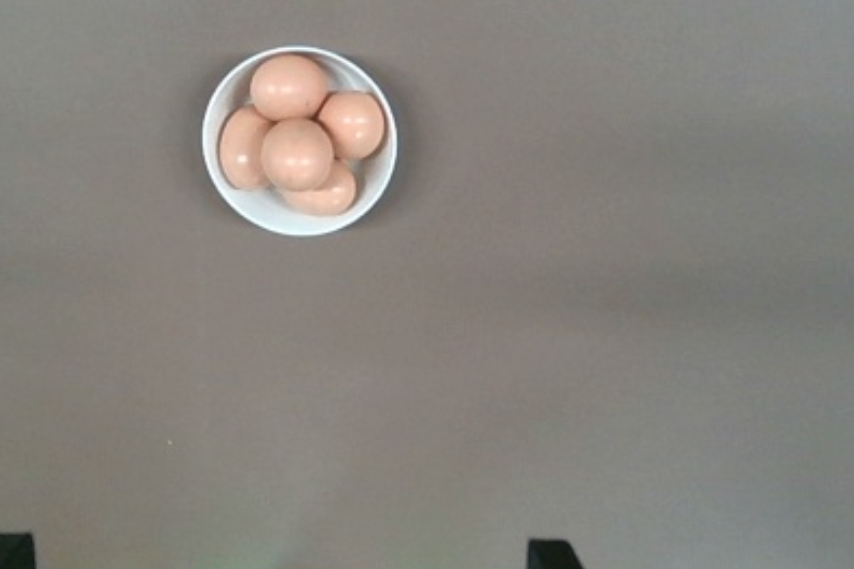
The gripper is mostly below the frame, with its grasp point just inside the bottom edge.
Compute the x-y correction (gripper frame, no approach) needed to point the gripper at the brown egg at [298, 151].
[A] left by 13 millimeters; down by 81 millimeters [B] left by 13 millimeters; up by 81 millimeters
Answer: [B]
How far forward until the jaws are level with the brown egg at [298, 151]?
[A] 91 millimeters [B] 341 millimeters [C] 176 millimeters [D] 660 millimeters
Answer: [B]
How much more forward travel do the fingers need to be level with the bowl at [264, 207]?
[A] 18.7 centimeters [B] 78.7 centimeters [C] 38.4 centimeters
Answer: [C]
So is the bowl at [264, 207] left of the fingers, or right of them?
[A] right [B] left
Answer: [B]
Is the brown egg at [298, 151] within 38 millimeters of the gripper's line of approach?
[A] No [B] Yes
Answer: [A]
